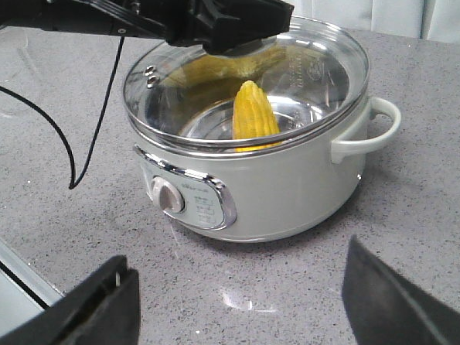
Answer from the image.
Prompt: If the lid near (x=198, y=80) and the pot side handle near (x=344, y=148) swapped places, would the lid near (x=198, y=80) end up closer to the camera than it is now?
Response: yes

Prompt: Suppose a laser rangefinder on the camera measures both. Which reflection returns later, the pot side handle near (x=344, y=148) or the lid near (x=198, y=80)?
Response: the lid

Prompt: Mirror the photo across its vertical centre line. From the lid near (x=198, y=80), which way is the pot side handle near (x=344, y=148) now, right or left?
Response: left

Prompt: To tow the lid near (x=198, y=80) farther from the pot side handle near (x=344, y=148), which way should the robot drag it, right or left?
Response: left

